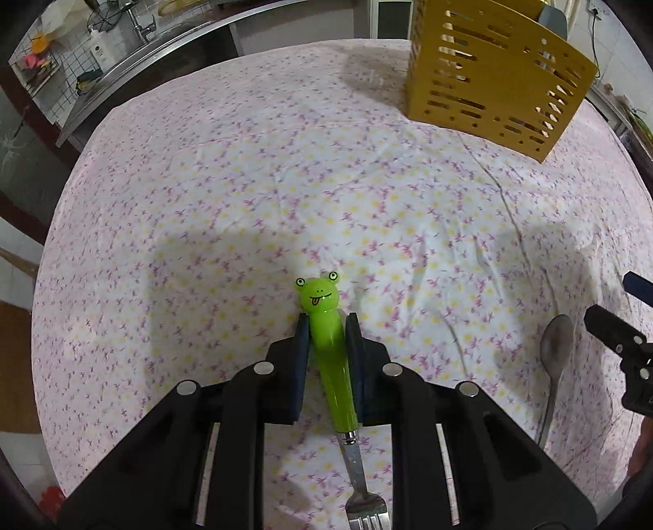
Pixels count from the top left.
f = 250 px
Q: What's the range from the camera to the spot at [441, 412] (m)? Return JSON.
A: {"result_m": 0.061}
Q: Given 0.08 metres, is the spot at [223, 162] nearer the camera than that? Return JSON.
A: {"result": false}
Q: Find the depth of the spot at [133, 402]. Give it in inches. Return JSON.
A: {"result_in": 4.5}
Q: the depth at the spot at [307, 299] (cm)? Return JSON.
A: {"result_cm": 11.6}
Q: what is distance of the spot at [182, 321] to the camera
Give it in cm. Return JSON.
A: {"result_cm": 13.5}
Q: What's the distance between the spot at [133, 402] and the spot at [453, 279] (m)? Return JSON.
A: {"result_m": 0.228}
